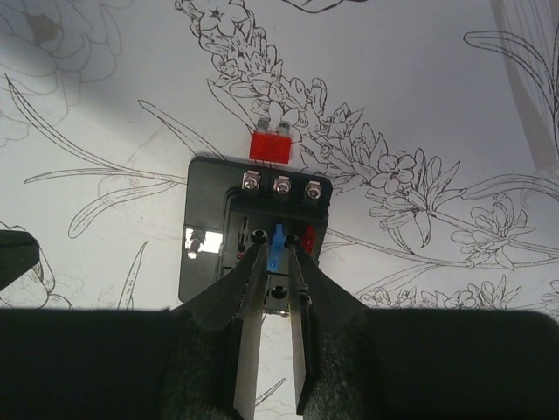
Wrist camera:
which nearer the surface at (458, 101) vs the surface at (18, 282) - The surface at (458, 101)
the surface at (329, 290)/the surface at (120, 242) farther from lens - The surface at (120, 242)
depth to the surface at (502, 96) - 16.0 centimetres
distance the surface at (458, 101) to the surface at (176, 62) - 13.0 centimetres
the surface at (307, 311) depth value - 7.9 centimetres
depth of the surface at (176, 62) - 14.8 centimetres
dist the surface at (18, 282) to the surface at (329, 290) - 18.8 centimetres
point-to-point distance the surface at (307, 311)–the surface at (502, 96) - 14.8 centimetres
